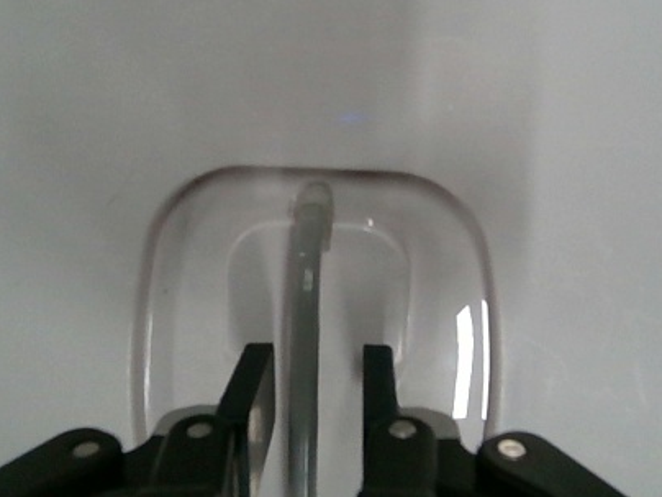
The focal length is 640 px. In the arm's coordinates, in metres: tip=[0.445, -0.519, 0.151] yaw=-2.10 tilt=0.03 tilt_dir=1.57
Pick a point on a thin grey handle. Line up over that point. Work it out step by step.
Thin grey handle: pixel (307, 323)
Spot straight below the gripper: (315, 404)
Gap right in the picture ≈ -0.002 m
Gap up in the picture ≈ 0.023 m
Picture right, in the arm's axes = (cos(yaw), sin(yaw)) = (cos(-2.10), sin(-2.10)) = (-0.505, -0.863)
Picture up, in the arm's axes = (-sin(yaw), cos(yaw)) = (0.863, -0.505)
Move = gap right * picture right + gap up * picture up = -0.002 * (-0.505, -0.863) + 0.023 * (0.863, -0.505) = (0.021, -0.010) m
New position = tip + move = (0.445, -0.519) + (0.021, -0.010) = (0.466, -0.529) m
Distance to move = sqrt(0.021^2 + (-0.010)^2) = 0.023 m
Lined up before the move (within 0.02 m)? 0.023 >= 0.02, so no
